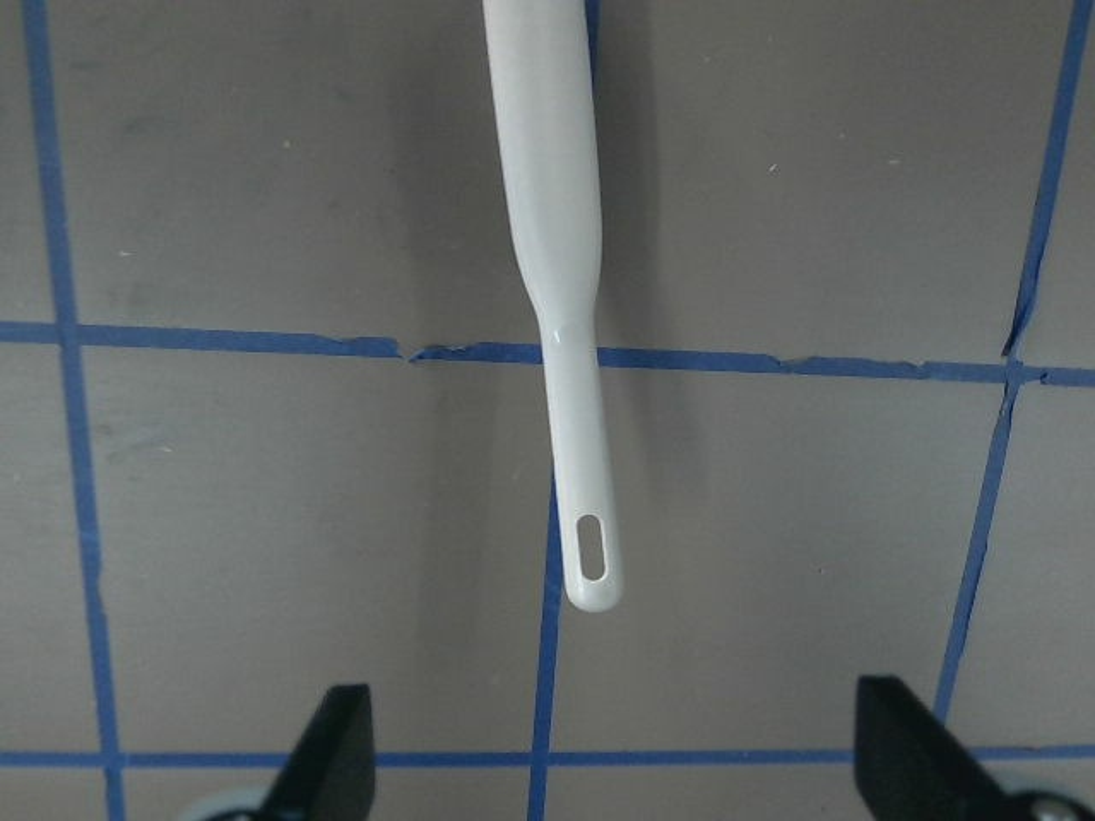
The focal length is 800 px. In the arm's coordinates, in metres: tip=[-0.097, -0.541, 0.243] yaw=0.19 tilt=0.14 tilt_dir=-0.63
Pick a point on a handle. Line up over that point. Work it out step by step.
Handle: pixel (575, 411)
Going straight down, the gripper lands at: (531, 428)
Gap right in the picture ≈ 0.015 m
Gap up in the picture ≈ 0.023 m
Picture right, in the arm's axes = (cos(yaw), sin(yaw)) = (cos(0.19), sin(0.19)) = (0.982, 0.189)
Picture up, in the arm's axes = (-sin(yaw), cos(yaw)) = (-0.189, 0.982)
Move = gap right × picture right + gap up × picture up = 0.015 × (0.982, 0.189) + 0.023 × (-0.189, 0.982) = (0.010, 0.025) m
New position = tip + move = (-0.097, -0.541) + (0.010, 0.025) = (-0.087, -0.516) m
Length of the move = √(0.010² + 0.025²) = 0.027 m
Lined up to begin with (within 0.02 m)? 0.027 ≥ 0.02, so no
